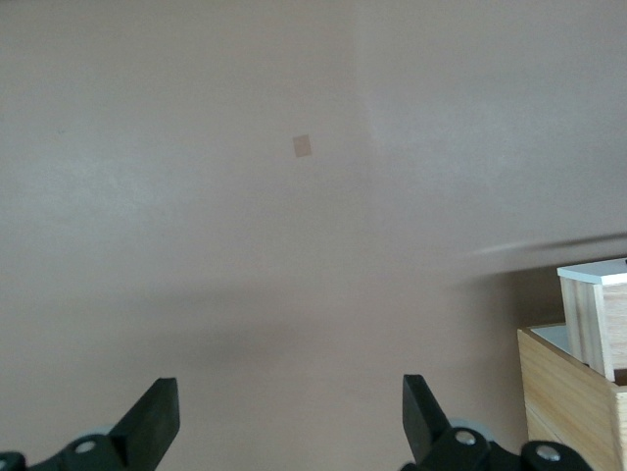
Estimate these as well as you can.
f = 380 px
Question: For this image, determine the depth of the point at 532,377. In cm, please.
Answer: 52.8

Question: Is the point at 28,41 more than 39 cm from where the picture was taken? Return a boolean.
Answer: true

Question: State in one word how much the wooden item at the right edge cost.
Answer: Unknown

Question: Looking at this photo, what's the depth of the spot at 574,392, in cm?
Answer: 42.6

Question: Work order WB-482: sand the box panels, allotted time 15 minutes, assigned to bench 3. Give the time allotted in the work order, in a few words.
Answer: 15 minutes

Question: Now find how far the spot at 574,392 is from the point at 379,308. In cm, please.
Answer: 25.5

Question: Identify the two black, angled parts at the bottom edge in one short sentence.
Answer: They are the fingers of the gripper.

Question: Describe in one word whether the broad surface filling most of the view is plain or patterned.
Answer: Plain

